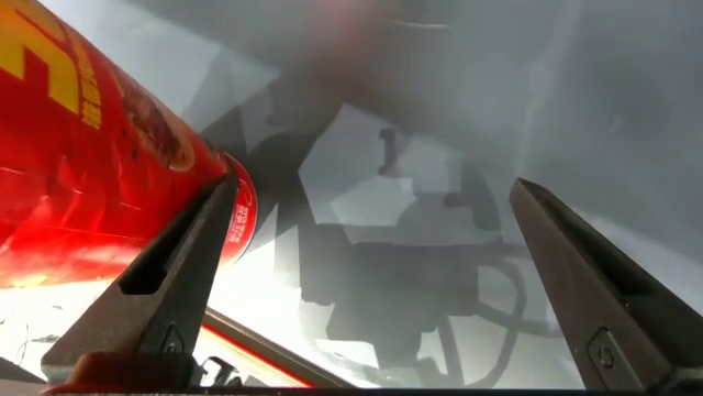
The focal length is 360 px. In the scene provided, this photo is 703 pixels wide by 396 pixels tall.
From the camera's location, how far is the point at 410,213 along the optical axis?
182 mm

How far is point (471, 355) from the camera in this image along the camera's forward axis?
6.51 inches

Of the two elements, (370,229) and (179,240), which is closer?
(179,240)

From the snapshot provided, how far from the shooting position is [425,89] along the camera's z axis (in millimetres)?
196

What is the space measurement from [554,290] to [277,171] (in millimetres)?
139

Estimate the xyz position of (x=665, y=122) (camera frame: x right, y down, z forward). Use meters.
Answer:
(0.163, -0.039, 0.186)

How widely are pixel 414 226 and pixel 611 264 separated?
0.334ft

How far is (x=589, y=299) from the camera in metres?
0.082

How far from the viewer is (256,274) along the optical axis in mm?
180

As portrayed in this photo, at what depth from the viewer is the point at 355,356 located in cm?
16.8

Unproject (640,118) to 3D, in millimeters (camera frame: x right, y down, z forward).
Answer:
(152, -41, 187)

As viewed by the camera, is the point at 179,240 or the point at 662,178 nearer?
the point at 179,240

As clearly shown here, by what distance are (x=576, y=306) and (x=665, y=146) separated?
15.3 cm

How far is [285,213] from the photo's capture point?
0.186 metres

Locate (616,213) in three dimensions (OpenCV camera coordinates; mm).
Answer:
(131, 8, 177)

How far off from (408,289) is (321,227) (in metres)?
0.053

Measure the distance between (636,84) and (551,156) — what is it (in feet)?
0.209

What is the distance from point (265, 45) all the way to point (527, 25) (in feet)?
0.493

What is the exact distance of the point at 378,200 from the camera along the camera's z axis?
18.4cm

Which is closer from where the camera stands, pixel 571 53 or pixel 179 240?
pixel 179 240

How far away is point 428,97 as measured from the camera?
19.5cm
